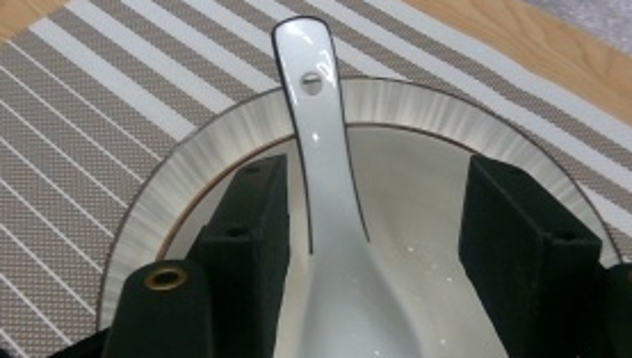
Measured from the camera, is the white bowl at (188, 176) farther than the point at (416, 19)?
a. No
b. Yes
a.
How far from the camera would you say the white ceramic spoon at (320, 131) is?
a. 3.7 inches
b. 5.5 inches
b.
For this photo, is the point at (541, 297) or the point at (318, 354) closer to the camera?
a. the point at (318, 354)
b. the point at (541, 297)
b.
